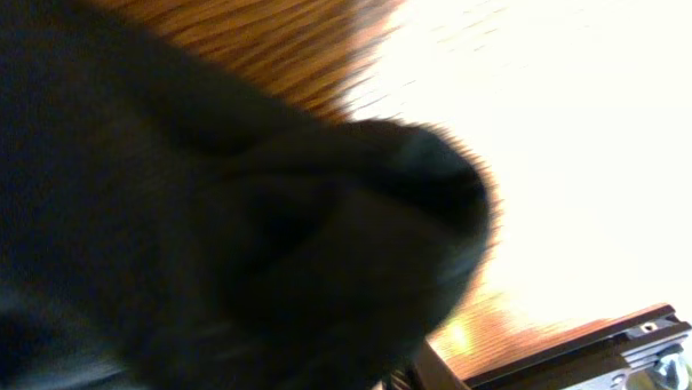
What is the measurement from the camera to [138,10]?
0.085m

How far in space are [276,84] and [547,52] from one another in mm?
85

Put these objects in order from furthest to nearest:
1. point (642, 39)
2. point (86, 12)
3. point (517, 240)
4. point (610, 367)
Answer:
point (610, 367), point (517, 240), point (642, 39), point (86, 12)

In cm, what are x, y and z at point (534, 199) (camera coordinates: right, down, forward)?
(8.3, 0.2, 16.3)

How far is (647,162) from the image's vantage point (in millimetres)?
163

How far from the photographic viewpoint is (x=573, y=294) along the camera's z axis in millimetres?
233

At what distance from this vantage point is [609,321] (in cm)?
27.5

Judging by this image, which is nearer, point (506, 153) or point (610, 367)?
point (506, 153)

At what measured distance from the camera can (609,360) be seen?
0.269 meters

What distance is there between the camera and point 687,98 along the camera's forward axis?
0.466 ft

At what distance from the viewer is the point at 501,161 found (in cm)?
14.3

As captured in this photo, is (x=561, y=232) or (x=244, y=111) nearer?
(x=244, y=111)

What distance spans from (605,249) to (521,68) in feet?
0.468

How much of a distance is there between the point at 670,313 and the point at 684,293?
0.019 meters

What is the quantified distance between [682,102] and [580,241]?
8.0 cm

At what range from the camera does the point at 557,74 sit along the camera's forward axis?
122 mm

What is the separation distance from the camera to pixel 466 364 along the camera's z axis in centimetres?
27.0

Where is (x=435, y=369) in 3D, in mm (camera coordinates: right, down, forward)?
(15, 29, 62)

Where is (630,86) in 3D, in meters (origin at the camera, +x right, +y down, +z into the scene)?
(0.102, -0.039, 0.132)

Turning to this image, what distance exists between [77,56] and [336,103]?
0.067 metres

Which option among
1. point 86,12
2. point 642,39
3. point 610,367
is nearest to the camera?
point 86,12

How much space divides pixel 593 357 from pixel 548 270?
4.87 inches

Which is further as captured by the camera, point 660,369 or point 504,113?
point 660,369
